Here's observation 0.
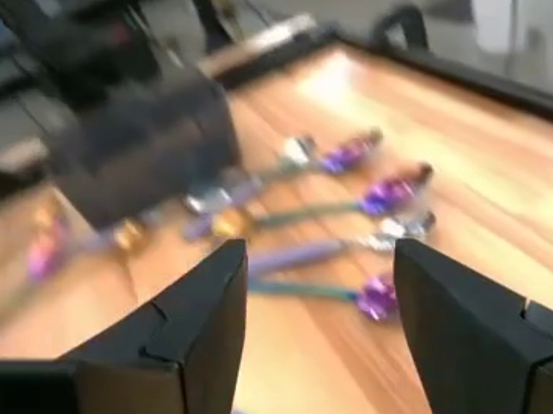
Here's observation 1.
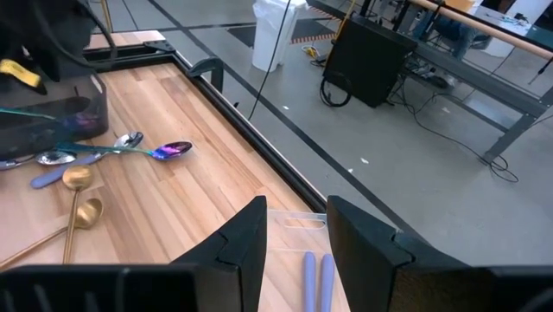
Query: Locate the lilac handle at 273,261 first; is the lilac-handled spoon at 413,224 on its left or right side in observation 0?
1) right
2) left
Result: 1
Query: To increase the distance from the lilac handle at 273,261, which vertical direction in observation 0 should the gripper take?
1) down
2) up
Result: 2
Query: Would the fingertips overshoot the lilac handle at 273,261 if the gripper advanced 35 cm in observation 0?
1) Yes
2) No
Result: 1
